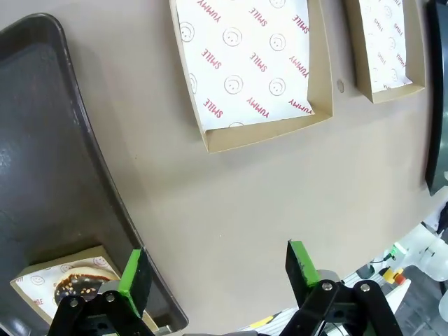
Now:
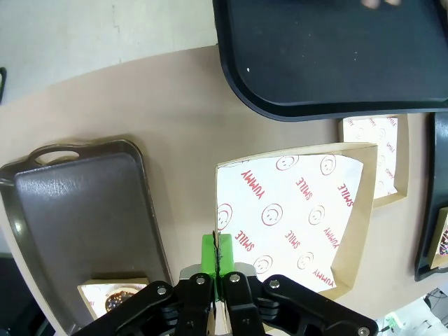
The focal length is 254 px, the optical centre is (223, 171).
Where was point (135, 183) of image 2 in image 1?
[58, 90]
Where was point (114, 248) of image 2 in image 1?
[45, 209]
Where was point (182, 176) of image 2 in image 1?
[132, 62]
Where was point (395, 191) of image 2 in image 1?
[409, 82]
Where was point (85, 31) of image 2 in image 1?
out of view
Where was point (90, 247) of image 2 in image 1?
[14, 216]
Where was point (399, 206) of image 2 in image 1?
[412, 102]
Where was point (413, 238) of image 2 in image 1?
[424, 144]
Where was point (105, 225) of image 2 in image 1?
[25, 174]
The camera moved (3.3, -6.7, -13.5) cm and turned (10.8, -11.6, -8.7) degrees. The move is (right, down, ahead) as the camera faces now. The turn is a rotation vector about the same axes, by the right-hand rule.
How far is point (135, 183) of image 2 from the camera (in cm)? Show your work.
Same point in image 1: (58, 90)
Lens distortion: too large to triangulate
Depth by eye: about 34.5 cm
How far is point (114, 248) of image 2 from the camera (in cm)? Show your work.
Same point in image 1: (45, 209)
Lens distortion: too large to triangulate
Depth by eye: about 36.6 cm
